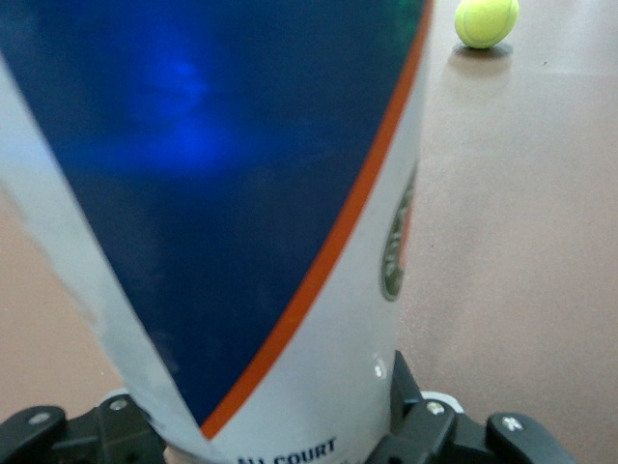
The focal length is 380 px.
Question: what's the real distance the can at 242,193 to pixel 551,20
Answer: approximately 63.3 centimetres

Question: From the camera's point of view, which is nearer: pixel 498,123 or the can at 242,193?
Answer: the can at 242,193

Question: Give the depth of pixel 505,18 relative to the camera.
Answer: approximately 41.6 centimetres

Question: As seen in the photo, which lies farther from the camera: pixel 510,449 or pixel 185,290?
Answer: pixel 510,449

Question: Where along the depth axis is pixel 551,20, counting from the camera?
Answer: approximately 50.8 centimetres

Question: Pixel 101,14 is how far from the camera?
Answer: approximately 4.7 centimetres

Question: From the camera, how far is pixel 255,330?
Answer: approximately 6.9 centimetres

